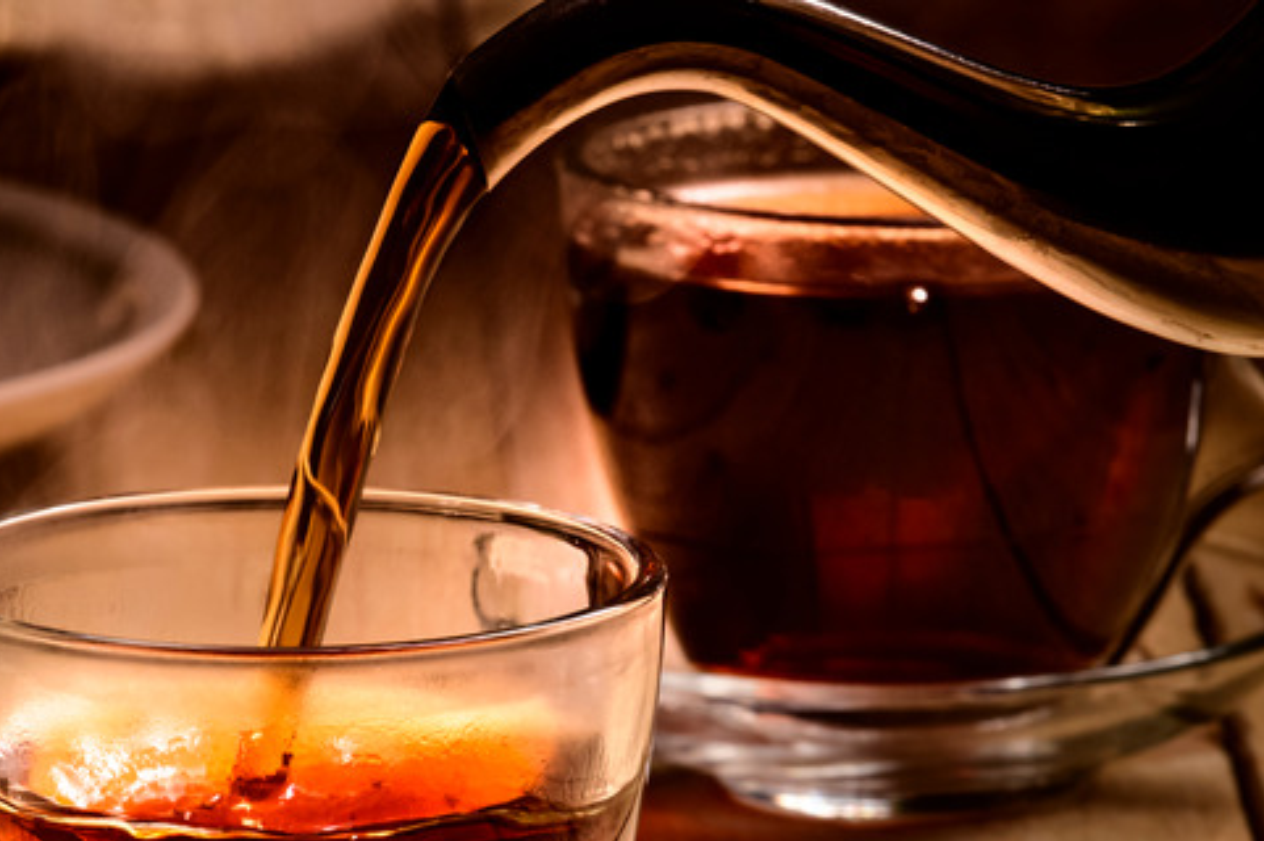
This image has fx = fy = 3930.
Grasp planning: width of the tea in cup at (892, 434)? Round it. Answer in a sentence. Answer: The tea in cup at (892, 434) is roughly 3 inches across.
